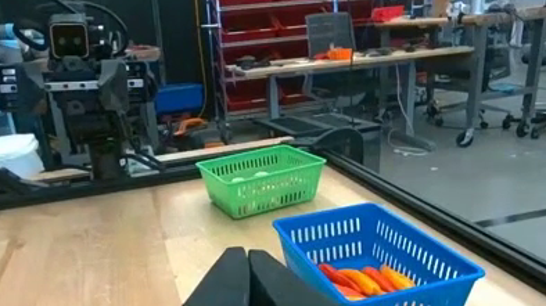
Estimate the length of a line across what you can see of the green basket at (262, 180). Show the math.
Actual size ≈ 15.5 cm
Opposite edges: (208, 192), (321, 169)
Size in the image = √((321 - 208)² + (192 - 169)²) = 115 px
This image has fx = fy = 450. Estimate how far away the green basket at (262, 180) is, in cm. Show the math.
Distance from the camera = focal length × actual size / size in the image = 450 × 15.5 / 115 = 60.7 cm
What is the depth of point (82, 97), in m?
0.567
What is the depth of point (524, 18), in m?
3.259
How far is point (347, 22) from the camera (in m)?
3.497
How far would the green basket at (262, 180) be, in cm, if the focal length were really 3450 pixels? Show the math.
Distance from the camera = focal length × actual size / size in the image = 3450 × 15.5 / 115 = 465.0 cm
